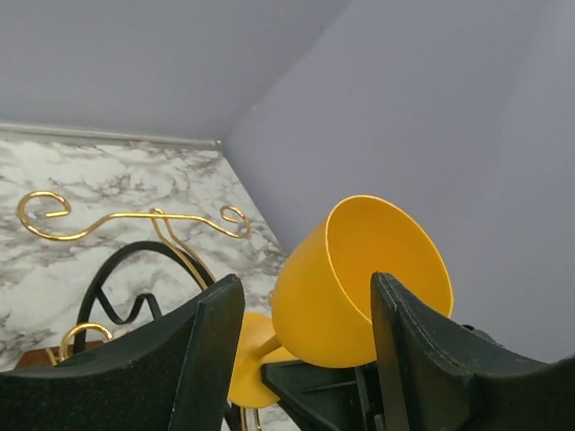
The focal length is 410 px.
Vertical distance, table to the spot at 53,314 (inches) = 0.0
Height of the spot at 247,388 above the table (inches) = 12.4
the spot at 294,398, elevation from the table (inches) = 12.9
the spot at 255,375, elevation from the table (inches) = 12.6
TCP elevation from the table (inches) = 18.6
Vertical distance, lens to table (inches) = 21.8
